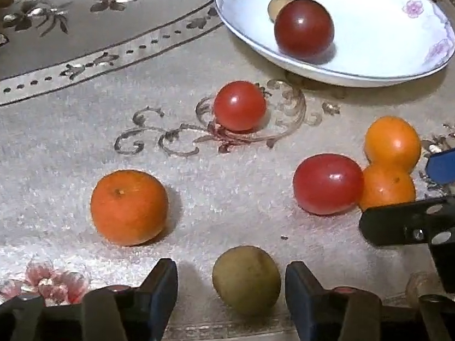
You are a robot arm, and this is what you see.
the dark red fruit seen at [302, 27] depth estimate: 24 centimeters.
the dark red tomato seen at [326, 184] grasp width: 3 centimeters.
